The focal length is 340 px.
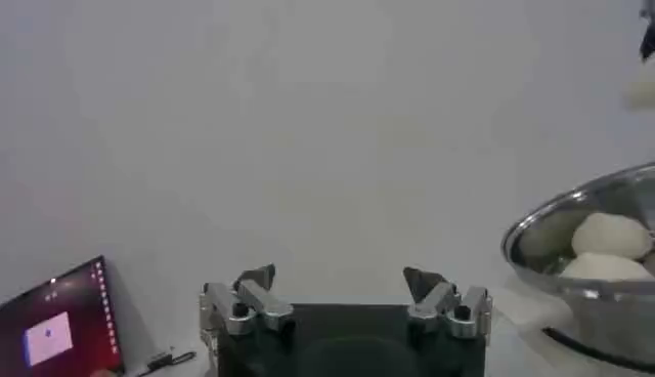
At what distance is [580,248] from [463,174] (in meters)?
0.24

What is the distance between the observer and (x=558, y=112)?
0.58 meters

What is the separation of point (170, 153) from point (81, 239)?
0.967 ft

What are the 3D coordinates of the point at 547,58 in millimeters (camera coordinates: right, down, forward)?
(382, -224, 577)

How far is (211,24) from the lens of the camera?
64.6cm

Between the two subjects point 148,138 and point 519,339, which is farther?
point 148,138

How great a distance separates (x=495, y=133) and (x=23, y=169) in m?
0.99

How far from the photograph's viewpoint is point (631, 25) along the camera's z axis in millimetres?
557

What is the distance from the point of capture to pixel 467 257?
0.63 m

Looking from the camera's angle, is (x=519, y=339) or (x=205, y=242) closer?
(x=519, y=339)

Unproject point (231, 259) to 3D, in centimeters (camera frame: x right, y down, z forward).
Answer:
(-19.2, 14.5, 69.1)

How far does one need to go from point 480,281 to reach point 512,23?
463mm

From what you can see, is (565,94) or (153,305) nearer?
(565,94)

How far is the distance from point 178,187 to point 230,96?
216mm

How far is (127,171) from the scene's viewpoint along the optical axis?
2.317 feet

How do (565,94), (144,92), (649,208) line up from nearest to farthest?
(649,208), (565,94), (144,92)

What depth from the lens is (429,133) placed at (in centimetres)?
61.3

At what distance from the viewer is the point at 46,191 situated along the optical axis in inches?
29.26

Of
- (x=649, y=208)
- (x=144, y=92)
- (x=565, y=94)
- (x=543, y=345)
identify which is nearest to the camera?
(x=543, y=345)

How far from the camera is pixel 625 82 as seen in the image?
0.56 m

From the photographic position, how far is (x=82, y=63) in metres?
0.70

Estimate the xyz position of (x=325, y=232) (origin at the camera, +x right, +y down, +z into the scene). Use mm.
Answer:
(1, 84, 658)

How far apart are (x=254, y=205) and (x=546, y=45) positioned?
59.8 cm
